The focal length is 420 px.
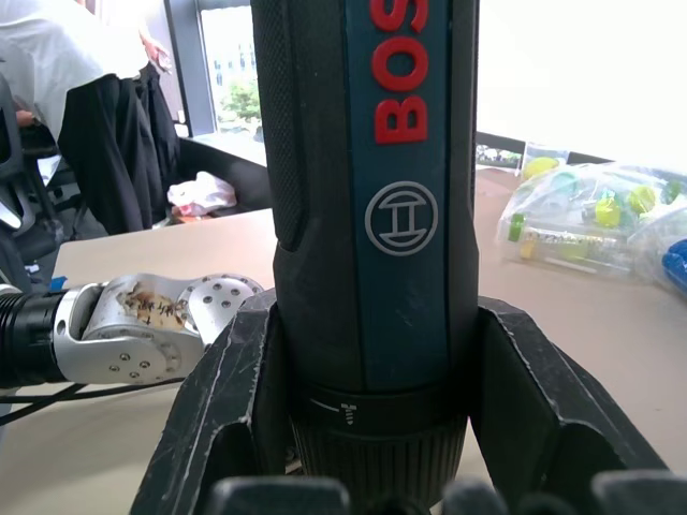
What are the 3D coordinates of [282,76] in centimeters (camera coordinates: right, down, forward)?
(-0.9, -2.6, 6.1)

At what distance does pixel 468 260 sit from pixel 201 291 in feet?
0.713

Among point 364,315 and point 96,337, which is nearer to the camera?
point 364,315

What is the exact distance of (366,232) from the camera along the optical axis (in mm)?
64

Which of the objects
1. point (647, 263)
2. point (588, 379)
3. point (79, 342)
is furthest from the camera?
point (647, 263)

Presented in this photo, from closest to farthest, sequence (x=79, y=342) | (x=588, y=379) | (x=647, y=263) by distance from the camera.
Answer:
(x=588, y=379)
(x=79, y=342)
(x=647, y=263)

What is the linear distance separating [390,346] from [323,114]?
37 mm

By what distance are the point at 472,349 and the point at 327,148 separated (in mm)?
45

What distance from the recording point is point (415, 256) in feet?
0.215

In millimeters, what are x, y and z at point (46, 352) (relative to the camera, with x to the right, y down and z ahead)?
(-171, 56, 241)

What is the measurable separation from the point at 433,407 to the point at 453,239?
0.100 ft

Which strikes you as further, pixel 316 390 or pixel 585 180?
pixel 585 180

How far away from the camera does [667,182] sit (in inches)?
21.50

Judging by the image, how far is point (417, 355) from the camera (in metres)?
0.071

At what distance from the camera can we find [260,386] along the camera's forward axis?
60 millimetres

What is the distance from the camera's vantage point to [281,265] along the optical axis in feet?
0.237

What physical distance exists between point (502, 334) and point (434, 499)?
4.2 cm

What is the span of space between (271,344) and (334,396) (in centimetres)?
1.5

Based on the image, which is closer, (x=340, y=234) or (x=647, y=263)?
(x=340, y=234)

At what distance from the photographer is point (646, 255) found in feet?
1.491

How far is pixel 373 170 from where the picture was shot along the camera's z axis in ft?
0.203

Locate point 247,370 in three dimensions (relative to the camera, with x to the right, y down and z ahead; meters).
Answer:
(-0.014, 0.017, 0.062)

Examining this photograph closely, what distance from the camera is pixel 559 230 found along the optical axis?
1.625 ft
